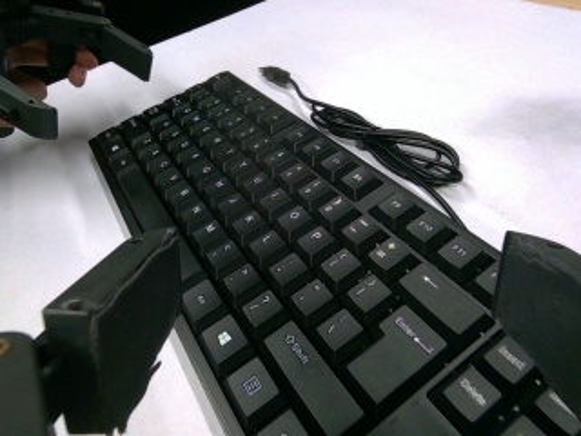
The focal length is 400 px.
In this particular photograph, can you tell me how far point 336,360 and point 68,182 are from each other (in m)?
0.252

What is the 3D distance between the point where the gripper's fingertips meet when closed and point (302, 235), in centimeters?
8.2

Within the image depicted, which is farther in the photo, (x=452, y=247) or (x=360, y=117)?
(x=360, y=117)

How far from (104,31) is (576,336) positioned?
1.073 ft

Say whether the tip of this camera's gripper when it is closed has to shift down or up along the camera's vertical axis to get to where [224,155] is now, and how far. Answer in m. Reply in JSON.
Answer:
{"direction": "up", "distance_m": 0.046}

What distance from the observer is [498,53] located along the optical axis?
0.313m

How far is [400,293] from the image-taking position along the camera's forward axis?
159mm

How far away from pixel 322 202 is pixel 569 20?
30.1 cm

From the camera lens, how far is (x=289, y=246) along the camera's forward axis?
193mm

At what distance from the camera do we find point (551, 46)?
30.8 cm

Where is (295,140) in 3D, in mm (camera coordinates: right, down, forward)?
(3, -47, 241)

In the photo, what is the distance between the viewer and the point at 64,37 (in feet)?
0.922

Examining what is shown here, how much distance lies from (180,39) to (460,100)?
34.8 cm

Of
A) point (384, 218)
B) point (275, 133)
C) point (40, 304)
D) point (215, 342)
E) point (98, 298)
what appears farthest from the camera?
point (275, 133)

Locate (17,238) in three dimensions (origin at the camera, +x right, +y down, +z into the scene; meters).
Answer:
(-0.181, 0.014, 0.263)

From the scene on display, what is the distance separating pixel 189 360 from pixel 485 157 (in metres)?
0.197

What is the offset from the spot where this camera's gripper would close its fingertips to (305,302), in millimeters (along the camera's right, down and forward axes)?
(-4, 28, 51)

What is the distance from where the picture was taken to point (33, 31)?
26.8 cm

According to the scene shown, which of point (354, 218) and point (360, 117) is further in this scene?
point (360, 117)

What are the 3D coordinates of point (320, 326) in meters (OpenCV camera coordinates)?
(0.012, 0.042, 0.154)

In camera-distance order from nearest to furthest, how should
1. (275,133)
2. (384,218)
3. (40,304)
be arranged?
(384,218)
(40,304)
(275,133)

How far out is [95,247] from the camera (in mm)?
242

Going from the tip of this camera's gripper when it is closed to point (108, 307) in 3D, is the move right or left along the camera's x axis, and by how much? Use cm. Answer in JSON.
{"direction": "left", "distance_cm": 4.0}

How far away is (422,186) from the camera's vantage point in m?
0.217

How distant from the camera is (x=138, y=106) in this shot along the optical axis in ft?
1.198

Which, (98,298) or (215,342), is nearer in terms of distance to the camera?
(98,298)

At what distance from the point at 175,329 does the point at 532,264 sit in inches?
5.66
